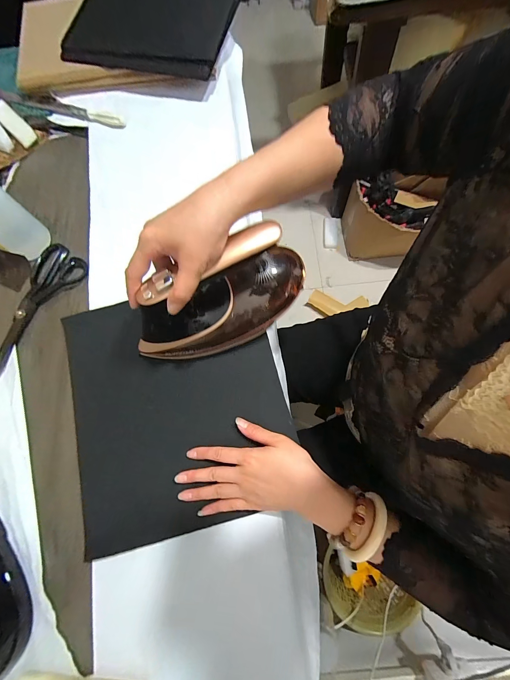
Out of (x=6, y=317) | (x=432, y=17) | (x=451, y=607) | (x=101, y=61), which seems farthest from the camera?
(x=432, y=17)

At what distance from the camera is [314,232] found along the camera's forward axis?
127.7 centimetres

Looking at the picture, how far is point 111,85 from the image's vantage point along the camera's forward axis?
0.636m

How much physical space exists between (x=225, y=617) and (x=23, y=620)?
25.1cm

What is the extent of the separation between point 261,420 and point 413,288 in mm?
253

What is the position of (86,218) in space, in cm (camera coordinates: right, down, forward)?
(-30.0, -21.6, 55.6)

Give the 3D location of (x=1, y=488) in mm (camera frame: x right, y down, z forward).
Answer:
(-348, 211, 395)

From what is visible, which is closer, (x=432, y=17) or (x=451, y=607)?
(x=451, y=607)

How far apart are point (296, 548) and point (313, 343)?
1.164ft

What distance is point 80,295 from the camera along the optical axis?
0.484 metres

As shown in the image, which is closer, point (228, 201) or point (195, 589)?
point (228, 201)

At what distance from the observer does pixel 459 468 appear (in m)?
0.199

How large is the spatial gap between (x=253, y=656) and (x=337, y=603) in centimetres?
52.9

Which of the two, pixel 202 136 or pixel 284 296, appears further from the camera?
pixel 202 136

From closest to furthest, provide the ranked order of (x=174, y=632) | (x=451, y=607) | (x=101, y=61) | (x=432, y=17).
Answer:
(x=451, y=607) → (x=174, y=632) → (x=101, y=61) → (x=432, y=17)

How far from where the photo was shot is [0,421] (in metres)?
0.432

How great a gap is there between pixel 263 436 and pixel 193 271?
0.216 m

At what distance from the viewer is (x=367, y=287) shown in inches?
48.49

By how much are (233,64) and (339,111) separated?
0.540 metres

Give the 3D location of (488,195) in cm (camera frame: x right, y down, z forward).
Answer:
(16.5, -10.0, 19.4)

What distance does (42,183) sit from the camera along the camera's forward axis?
0.594 metres

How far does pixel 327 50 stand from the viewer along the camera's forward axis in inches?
45.02

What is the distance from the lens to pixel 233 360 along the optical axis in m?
0.419
